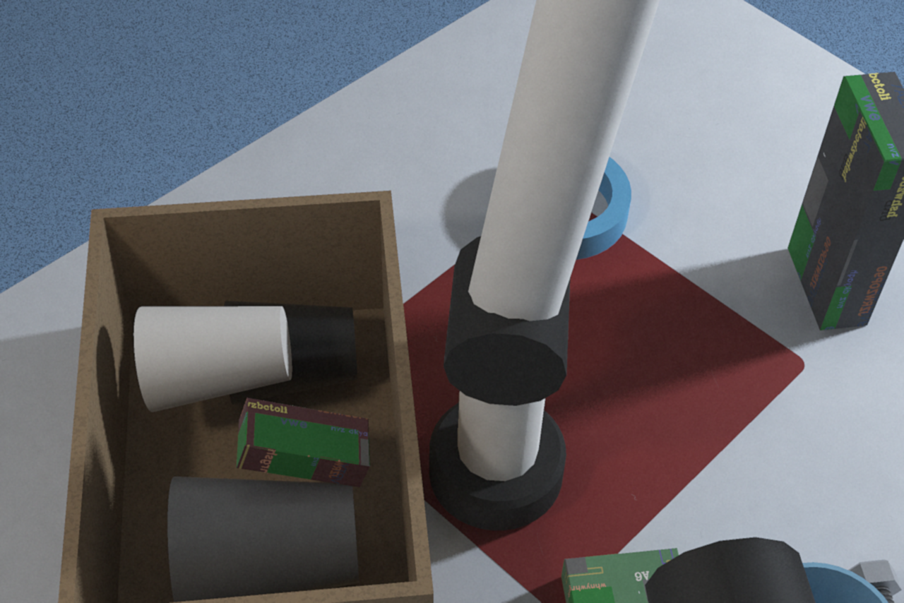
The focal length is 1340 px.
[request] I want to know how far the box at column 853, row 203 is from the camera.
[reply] 90.9 centimetres
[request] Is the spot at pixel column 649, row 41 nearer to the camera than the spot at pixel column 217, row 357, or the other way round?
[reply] the spot at pixel column 217, row 357
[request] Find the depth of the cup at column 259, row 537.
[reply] 78.8 centimetres
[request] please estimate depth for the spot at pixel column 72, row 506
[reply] 75.2 centimetres
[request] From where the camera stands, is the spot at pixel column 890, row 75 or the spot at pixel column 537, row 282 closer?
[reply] the spot at pixel column 537, row 282
